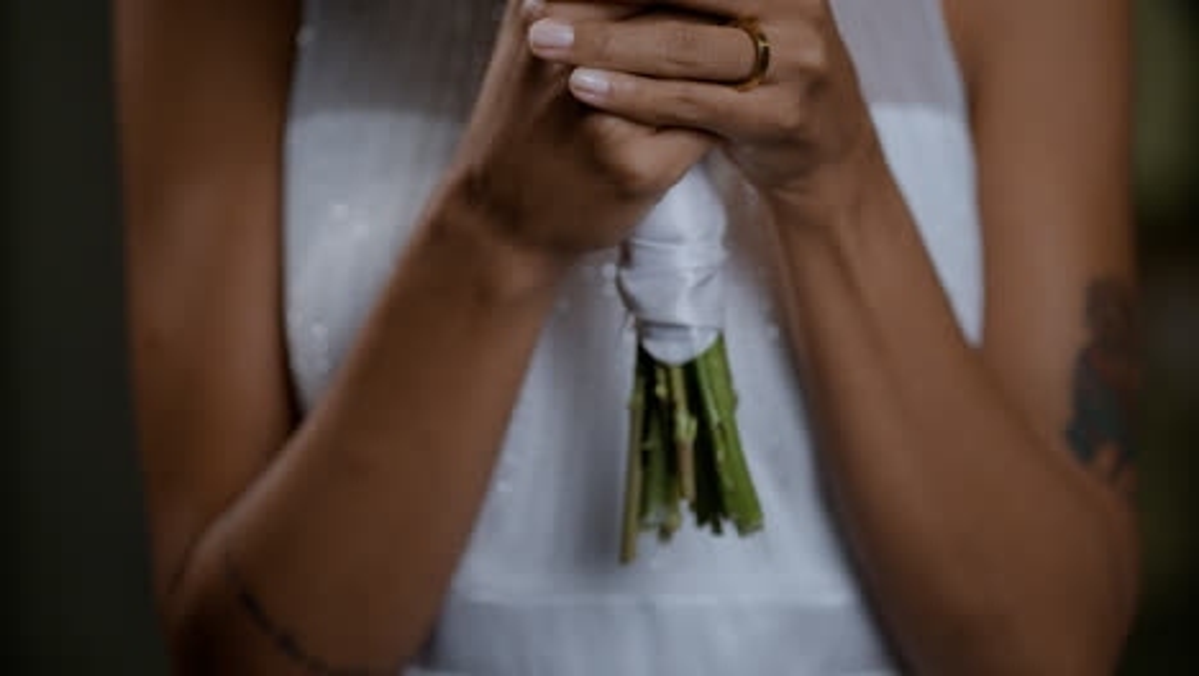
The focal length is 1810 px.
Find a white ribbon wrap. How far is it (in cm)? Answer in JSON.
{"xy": [677, 272], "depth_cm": 52.2}
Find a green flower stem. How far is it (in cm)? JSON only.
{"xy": [634, 464], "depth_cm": 54.1}
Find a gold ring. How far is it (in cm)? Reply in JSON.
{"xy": [759, 47], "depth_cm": 49.2}
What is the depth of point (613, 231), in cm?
52.3
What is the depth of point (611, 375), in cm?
58.1
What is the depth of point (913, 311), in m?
0.560
